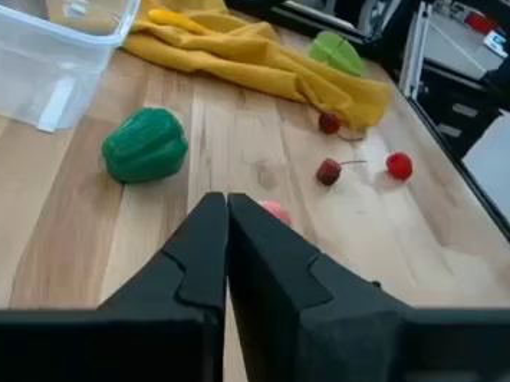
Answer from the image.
Prompt: How far laterally do the gripper fingers have to travel to be aligned with the red ball at pixel (397,161)? Roughly is fine.
Response: 20 centimetres to the right

Prompt: How distant is the yellow cloth at pixel (190,38) from the gripper fingertips? Roughly is fine.
Response: 42 centimetres

Prompt: How much further along its pointing direction must the tool tip go to reach the level of the red ball at pixel (397,161)? Roughly is fine.
Response: 34 centimetres

